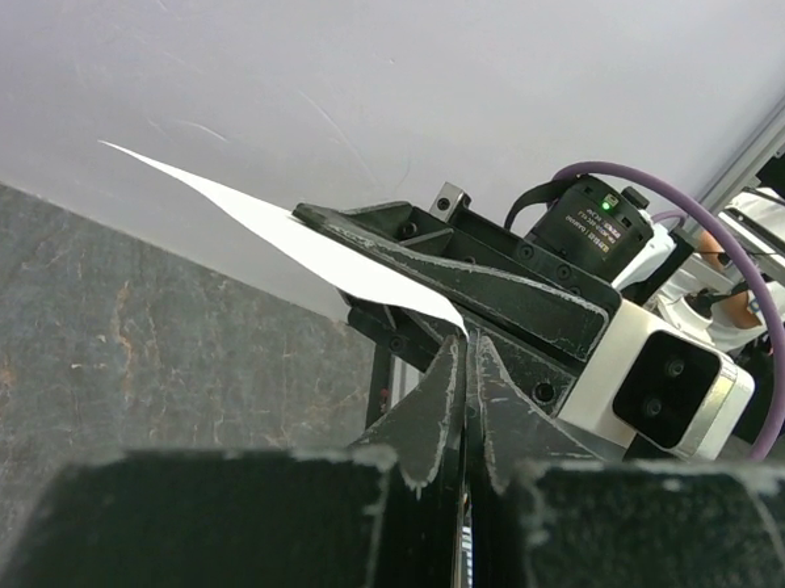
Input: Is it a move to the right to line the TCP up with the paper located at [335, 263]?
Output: no
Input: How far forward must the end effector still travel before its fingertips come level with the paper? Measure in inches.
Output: 1.4 inches
